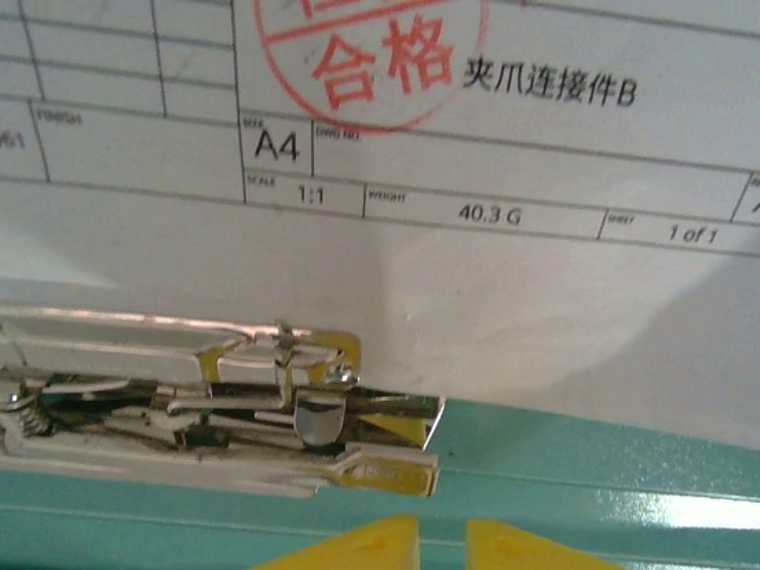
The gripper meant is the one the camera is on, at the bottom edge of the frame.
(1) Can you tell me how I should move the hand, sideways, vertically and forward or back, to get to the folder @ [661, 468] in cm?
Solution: right by 3.9 / up by 0.9 / forward by 0.9
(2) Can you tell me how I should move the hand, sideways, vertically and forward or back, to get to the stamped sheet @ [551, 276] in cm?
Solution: right by 1.5 / up by 4.7 / forward by 0.3
